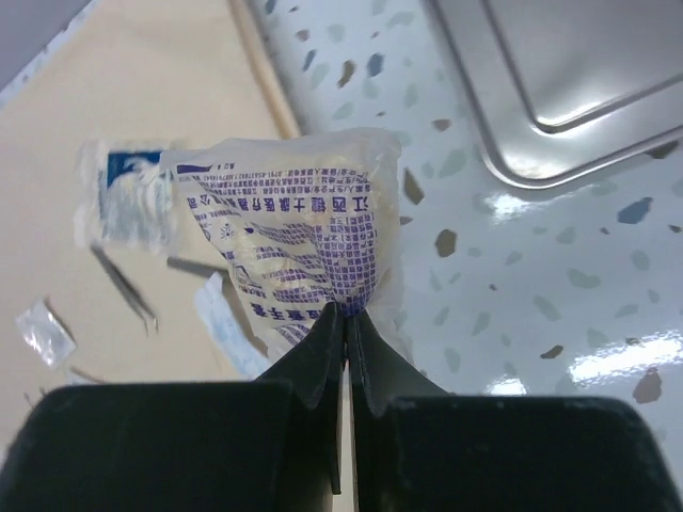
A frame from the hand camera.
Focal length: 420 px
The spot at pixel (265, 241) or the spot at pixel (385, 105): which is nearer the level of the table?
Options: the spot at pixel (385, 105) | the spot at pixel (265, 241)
the spot at pixel (385, 105)
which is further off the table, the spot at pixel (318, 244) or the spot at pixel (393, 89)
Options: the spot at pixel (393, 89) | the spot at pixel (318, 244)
the spot at pixel (318, 244)
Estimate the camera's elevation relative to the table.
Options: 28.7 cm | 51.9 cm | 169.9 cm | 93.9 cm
28.7 cm
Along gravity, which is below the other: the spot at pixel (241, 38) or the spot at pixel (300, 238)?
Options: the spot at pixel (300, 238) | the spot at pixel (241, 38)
the spot at pixel (241, 38)
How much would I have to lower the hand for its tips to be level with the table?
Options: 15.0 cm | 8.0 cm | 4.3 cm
15.0 cm
